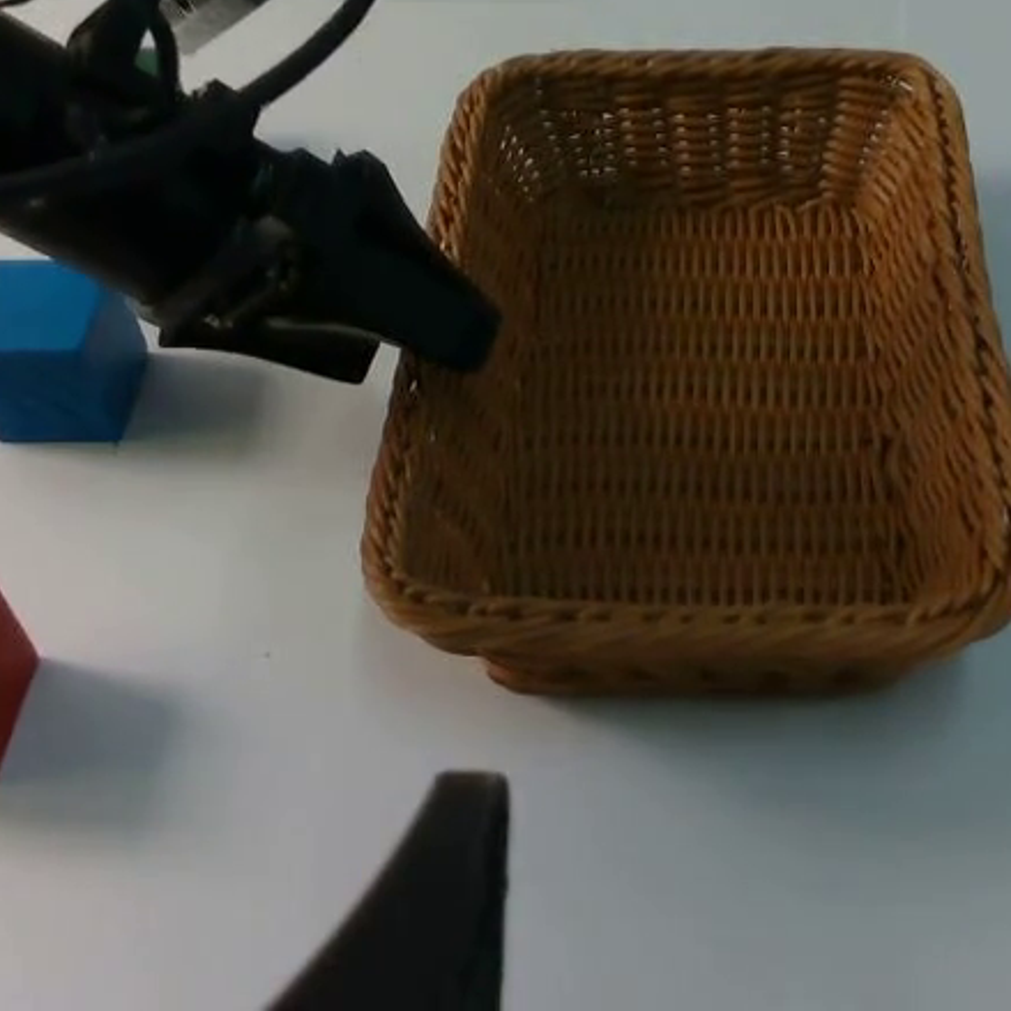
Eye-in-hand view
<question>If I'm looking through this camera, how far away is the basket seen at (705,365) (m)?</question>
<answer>0.545</answer>
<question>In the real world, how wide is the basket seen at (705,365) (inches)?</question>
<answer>7.7</answer>
